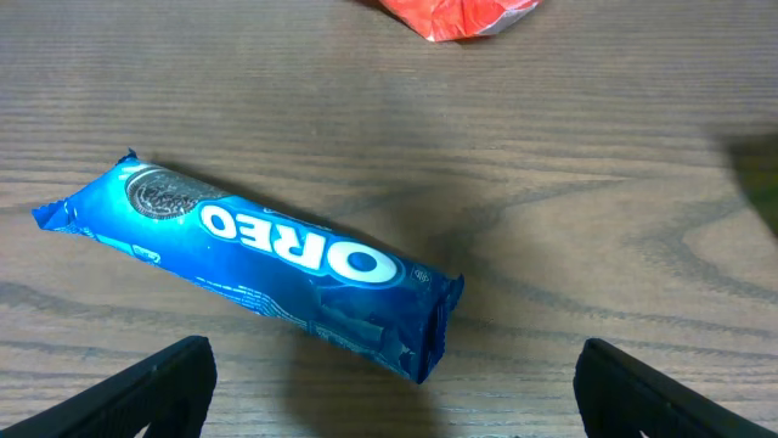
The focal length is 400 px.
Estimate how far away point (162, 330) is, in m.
0.192
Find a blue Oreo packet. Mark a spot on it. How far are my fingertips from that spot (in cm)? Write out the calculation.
Where the fingertips would meet: at (387, 359), depth ≈ 9.5 cm
Blue Oreo packet: at (366, 298), depth ≈ 15.8 cm
Forward = object depth − fingertip depth = 15.8 − 9.5 = 6.3 cm
Right of the fingertips ≈ -0.9 cm
Down from the fingertips ≈ -0.2 cm
Distance = √(forward² + right² + down²) = √(6.3² + (-0.9)² + (-0.2)²) = 6.4 cm
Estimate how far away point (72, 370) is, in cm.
18.6
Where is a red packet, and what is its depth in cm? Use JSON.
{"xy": [446, 20], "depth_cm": 23.8}
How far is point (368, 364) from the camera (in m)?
0.186
